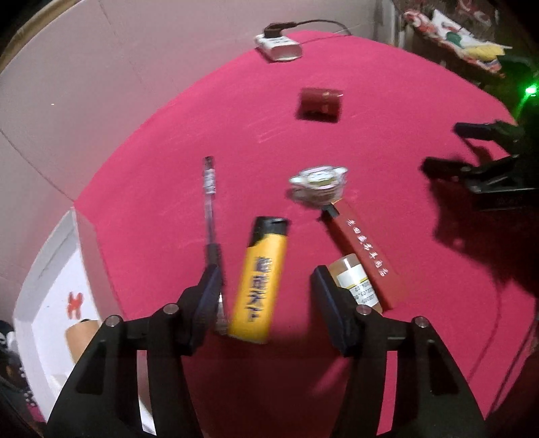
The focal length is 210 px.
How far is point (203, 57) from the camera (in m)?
0.27
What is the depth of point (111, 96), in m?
0.19
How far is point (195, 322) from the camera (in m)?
0.07
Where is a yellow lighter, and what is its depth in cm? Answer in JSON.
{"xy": [259, 285], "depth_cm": 11.7}
